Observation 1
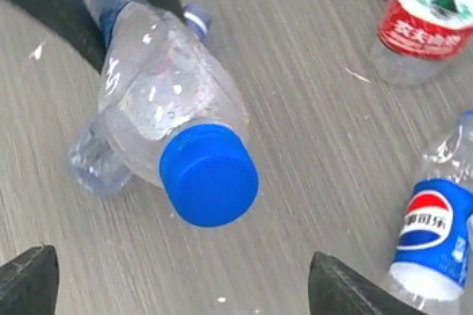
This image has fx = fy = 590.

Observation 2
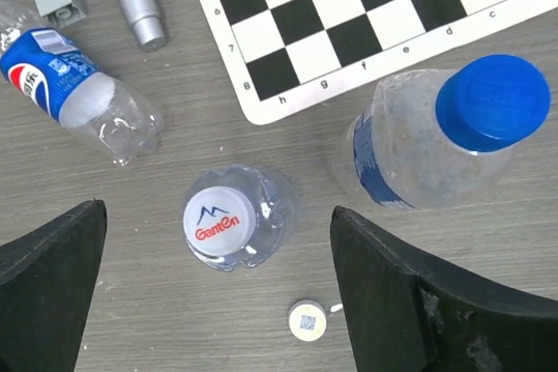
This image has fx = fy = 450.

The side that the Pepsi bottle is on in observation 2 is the left.
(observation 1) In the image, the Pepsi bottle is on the right.
